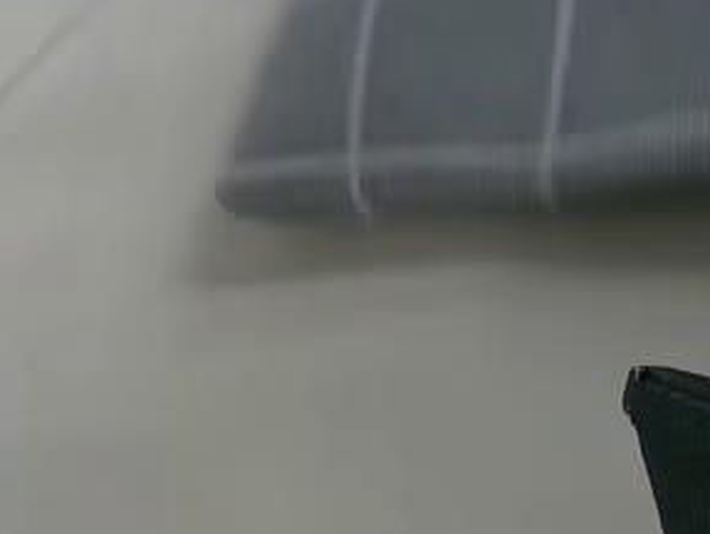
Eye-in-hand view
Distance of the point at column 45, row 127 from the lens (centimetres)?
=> Roughly 26.0 centimetres
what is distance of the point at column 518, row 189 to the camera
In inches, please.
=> Roughly 6.3 inches
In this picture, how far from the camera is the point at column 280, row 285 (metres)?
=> Roughly 0.186 metres
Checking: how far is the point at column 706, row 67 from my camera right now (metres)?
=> Roughly 0.152 metres
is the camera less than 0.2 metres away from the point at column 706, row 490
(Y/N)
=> Y
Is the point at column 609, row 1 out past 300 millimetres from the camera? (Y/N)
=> N
